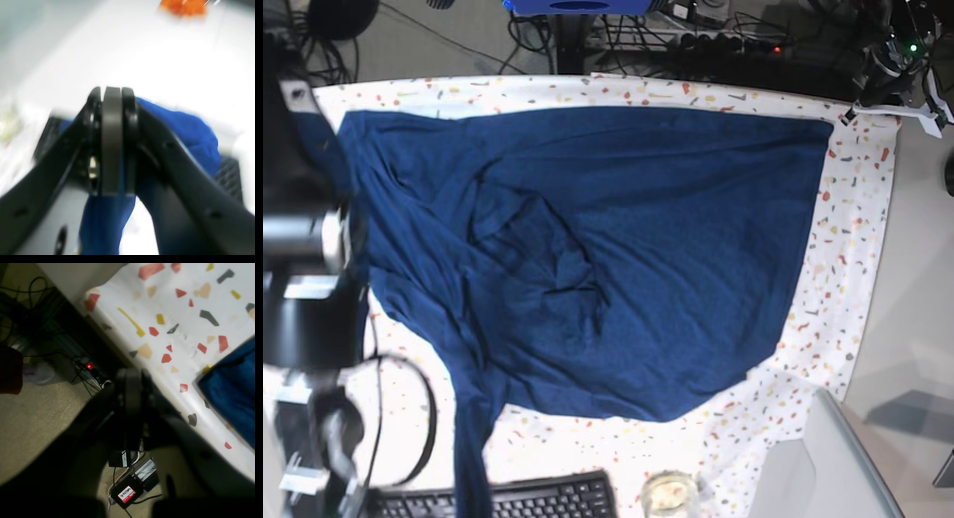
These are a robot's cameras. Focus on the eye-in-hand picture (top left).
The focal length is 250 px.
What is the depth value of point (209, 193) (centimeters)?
6.5 cm.

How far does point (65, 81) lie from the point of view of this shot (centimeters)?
64.2 cm.

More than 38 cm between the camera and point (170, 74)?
Yes.

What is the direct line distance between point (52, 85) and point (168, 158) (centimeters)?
60.0 cm.

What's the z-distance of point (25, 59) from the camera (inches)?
26.1 in.

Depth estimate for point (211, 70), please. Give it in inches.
30.6 in.

